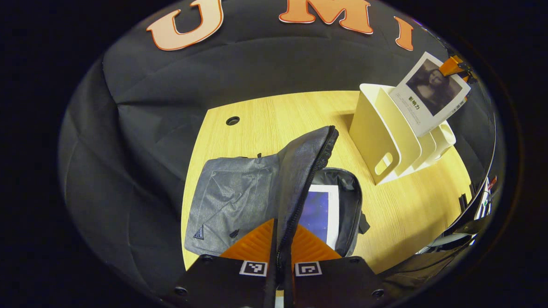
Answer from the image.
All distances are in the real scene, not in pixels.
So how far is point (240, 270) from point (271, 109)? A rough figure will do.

0.58 metres

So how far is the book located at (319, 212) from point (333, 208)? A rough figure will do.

0.03 metres

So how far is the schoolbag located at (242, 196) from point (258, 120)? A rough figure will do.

0.33 metres

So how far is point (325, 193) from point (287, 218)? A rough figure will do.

0.22 metres

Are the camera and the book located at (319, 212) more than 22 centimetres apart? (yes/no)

yes

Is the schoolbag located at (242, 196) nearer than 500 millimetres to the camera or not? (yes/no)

yes

